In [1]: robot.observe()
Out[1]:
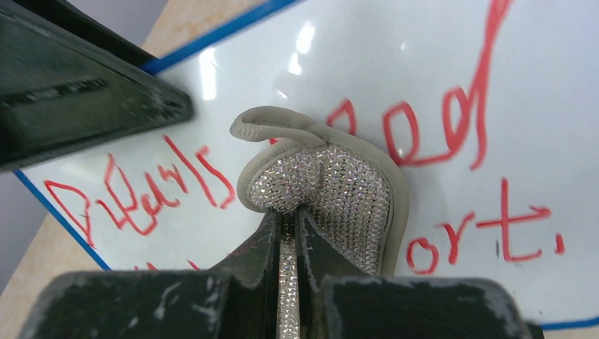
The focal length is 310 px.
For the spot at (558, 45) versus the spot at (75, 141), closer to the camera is the spot at (558, 45).
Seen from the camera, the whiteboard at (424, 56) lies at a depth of 11 centimeters.
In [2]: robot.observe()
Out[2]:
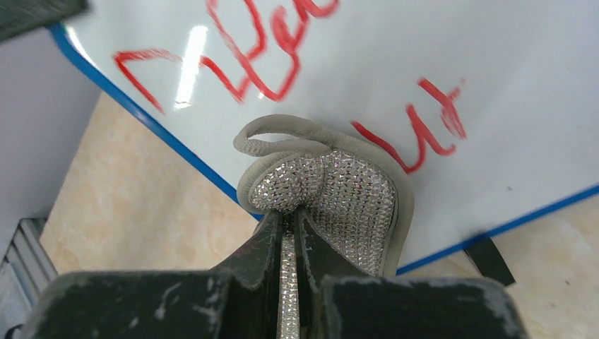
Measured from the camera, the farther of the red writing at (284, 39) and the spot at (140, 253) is the spot at (140, 253).
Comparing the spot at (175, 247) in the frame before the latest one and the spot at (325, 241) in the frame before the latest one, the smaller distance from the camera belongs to the spot at (325, 241) in the frame before the latest one.
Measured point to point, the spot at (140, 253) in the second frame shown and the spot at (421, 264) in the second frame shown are 29 centimeters apart.
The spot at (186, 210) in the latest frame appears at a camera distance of 31 centimeters.
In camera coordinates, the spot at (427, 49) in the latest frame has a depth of 11 centimeters.
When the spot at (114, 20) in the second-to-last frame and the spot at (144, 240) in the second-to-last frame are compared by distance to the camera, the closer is the spot at (144, 240) in the second-to-last frame.
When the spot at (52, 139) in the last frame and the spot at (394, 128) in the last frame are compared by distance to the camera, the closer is the spot at (394, 128) in the last frame.
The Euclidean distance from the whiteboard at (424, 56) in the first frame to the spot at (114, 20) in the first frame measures 52 centimeters.
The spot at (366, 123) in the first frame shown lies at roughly 12 centimeters from the camera.
